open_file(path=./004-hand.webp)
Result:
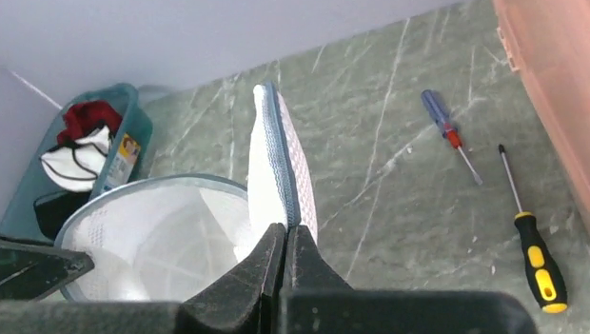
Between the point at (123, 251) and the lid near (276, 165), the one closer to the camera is the lid near (276, 165).
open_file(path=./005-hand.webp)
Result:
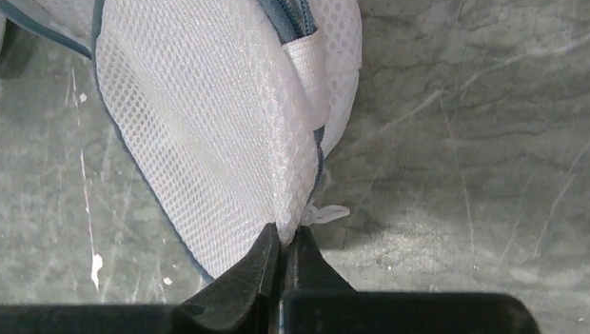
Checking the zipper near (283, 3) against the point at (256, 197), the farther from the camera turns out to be the point at (256, 197).
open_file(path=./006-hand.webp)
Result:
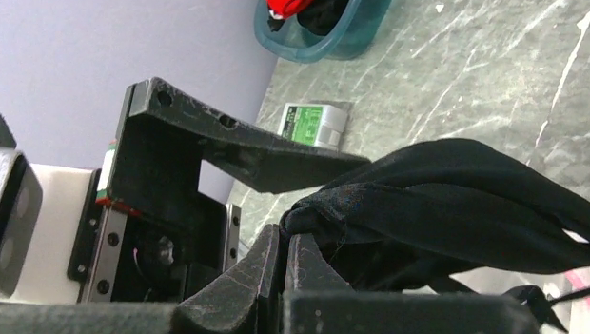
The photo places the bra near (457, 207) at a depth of 16.5 centimetres.
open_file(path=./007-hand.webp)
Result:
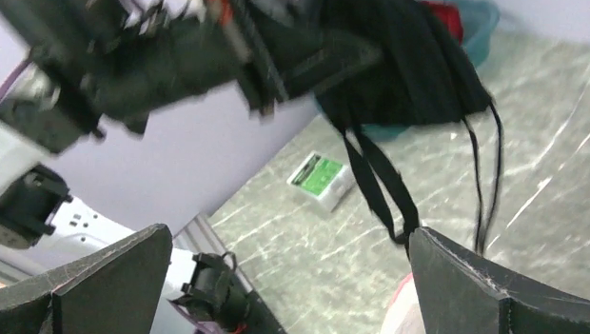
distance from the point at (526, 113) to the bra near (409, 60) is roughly 51.7 centimetres
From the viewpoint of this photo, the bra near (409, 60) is 25.7 centimetres away.
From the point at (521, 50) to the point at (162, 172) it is 73.7 centimetres.
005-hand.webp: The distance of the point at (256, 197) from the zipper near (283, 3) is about 6.7 centimetres.
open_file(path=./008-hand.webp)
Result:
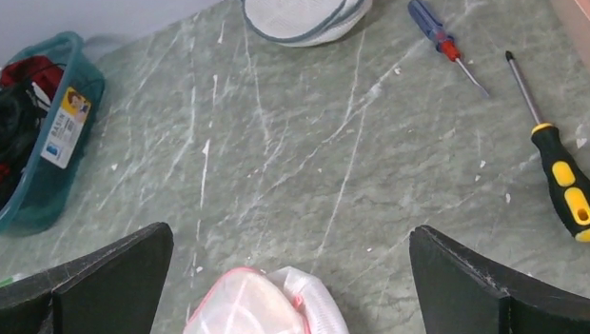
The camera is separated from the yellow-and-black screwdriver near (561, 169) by 31.3 centimetres.
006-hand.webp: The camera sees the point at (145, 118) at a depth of 19.2 centimetres.
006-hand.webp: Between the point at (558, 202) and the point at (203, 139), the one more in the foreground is the point at (558, 202).
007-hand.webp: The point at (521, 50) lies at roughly 76.5 centimetres from the camera.
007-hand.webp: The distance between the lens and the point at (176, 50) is 27.7 centimetres.
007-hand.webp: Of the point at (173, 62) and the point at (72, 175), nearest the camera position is the point at (173, 62).
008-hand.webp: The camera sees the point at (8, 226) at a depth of 58.7 centimetres.
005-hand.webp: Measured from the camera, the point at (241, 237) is 16.1 centimetres away.
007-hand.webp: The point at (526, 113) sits 66.9 centimetres from the camera.
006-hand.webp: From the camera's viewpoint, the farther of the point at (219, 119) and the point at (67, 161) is the point at (67, 161).
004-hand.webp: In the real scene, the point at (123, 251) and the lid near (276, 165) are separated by 21.5 centimetres, point to point.
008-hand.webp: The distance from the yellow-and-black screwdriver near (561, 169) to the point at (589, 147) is 4.5 centimetres.
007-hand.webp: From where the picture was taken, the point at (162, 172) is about 84.9 centimetres away.
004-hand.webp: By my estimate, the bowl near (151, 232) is 31.2 centimetres from the camera.
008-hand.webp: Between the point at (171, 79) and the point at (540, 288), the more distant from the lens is the point at (171, 79).
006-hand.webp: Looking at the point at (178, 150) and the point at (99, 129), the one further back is the point at (99, 129).
